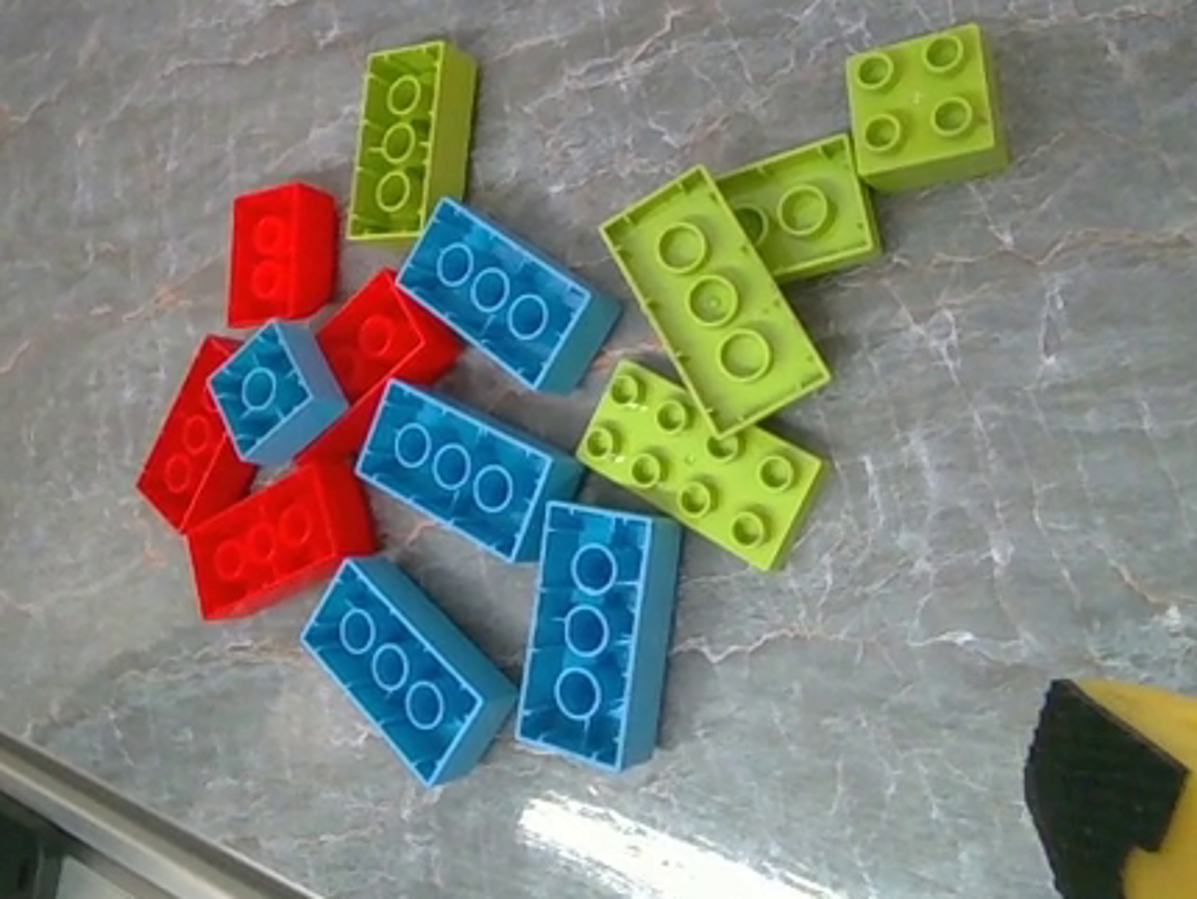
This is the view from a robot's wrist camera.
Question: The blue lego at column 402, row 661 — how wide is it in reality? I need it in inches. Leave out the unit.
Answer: 1.4

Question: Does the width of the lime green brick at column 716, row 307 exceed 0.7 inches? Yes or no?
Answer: yes

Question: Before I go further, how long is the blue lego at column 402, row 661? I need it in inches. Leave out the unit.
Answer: 2.7

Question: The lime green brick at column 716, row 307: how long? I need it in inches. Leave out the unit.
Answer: 2.5

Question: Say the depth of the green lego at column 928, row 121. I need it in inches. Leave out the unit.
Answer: 10.1

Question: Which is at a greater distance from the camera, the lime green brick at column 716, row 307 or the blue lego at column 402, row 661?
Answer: blue lego

